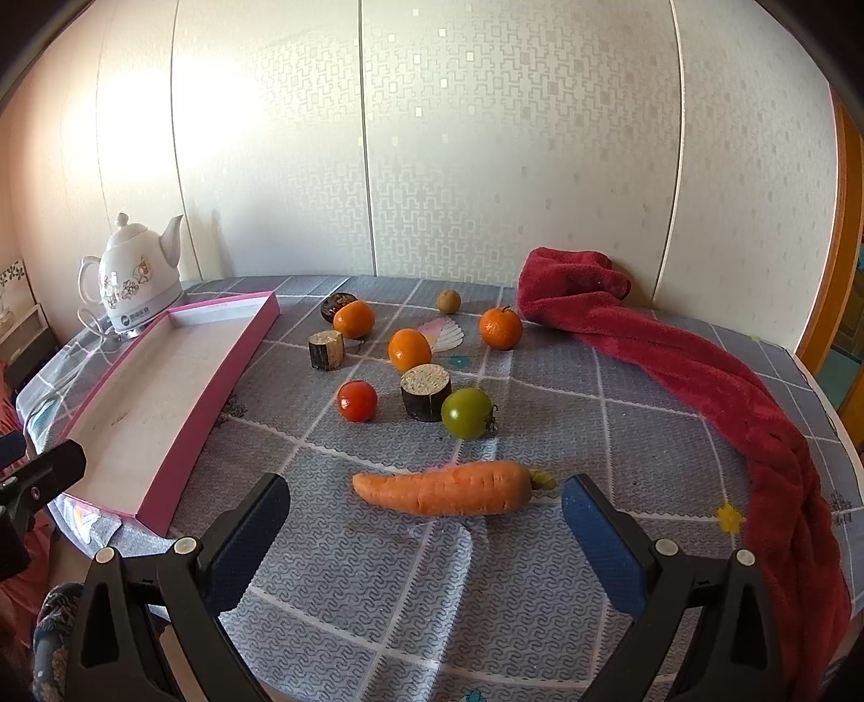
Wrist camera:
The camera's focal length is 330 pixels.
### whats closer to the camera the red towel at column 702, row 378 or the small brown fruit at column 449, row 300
The red towel.

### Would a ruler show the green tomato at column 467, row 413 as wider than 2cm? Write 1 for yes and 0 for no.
1

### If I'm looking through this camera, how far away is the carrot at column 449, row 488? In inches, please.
Approx. 6.4in.

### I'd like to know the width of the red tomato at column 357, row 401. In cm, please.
Approx. 2.9cm.

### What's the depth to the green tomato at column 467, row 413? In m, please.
Approx. 0.202m.

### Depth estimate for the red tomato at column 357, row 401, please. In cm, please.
Approx. 22.2cm.

